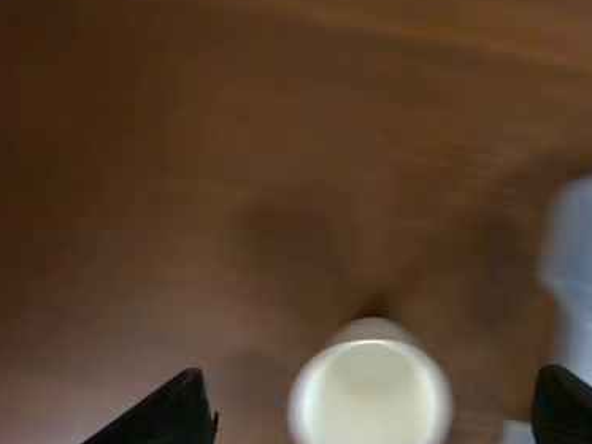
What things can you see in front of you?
A cream cup or bowl and a pale bluish-white object partly in view at the right, on a brown tabletop, with your dark gripper fingers at the bottom.

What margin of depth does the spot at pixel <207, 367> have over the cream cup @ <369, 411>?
3.4in

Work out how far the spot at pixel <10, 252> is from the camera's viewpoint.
15.4in

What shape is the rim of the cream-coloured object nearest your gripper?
round

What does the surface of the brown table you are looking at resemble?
smooth, slightly shiny wood

